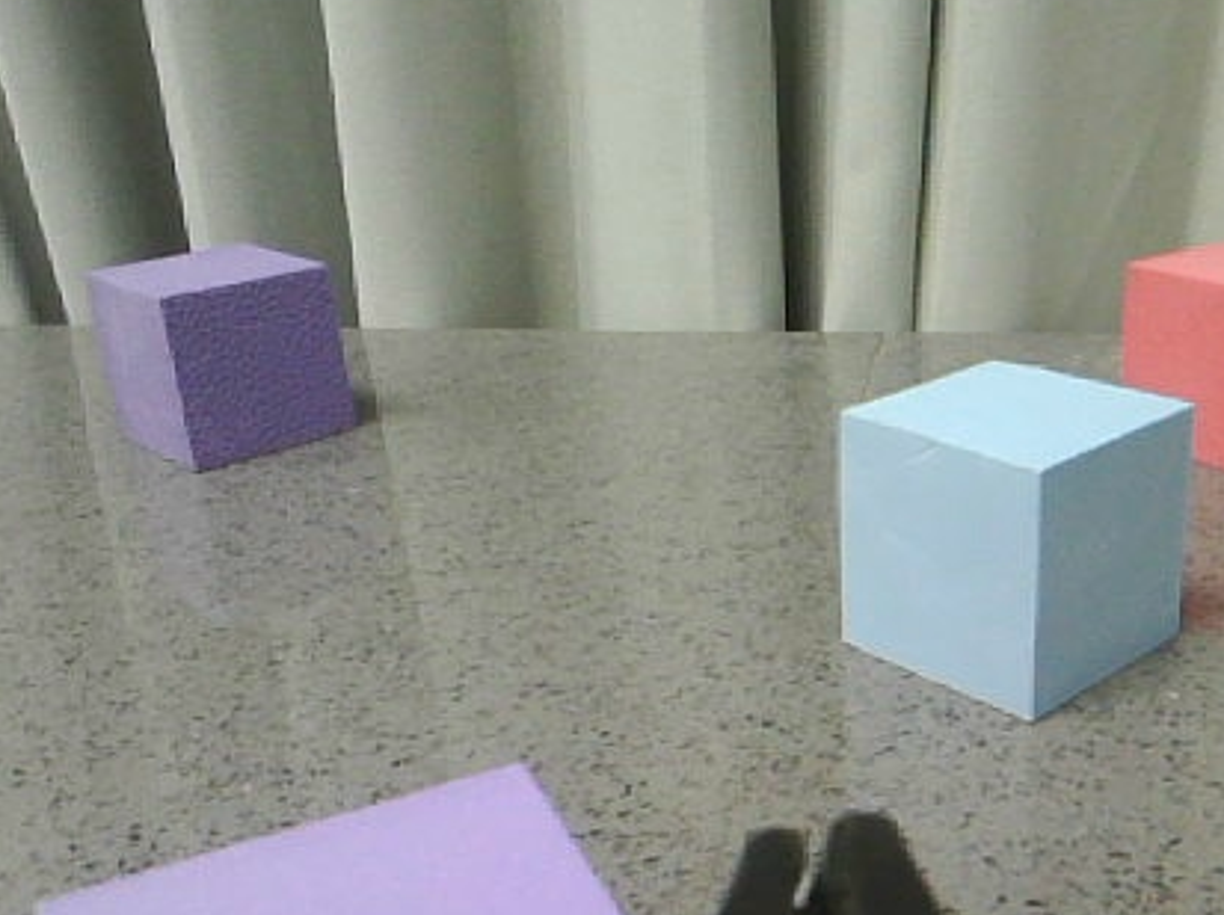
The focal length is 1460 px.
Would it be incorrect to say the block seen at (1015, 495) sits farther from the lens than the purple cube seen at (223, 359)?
yes
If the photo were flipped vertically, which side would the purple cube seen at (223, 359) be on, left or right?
left
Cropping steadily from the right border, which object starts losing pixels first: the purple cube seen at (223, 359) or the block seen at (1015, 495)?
the block
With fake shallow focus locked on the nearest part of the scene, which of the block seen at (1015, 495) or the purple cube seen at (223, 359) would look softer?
the purple cube
